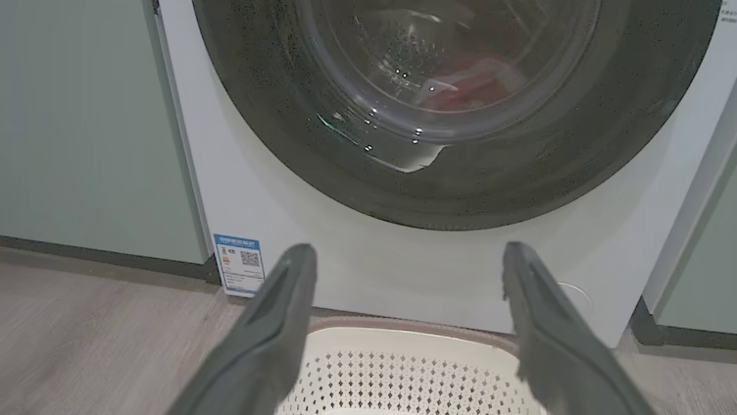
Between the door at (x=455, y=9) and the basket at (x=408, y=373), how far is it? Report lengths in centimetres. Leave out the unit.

42.5

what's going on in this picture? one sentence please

a gripper is held over a cream basket with holes in it, in front of a white front-loading washing machine with something reddish inside.

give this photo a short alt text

front-loading washer with laundry basket below

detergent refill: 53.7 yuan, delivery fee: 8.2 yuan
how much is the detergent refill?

53.7 yuan

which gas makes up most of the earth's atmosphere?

nitrogen

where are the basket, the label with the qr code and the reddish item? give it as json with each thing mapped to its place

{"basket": "on the floor in front of the washing machine", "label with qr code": "on the lower left front of the washing machine", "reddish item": "inside the washing machine"}

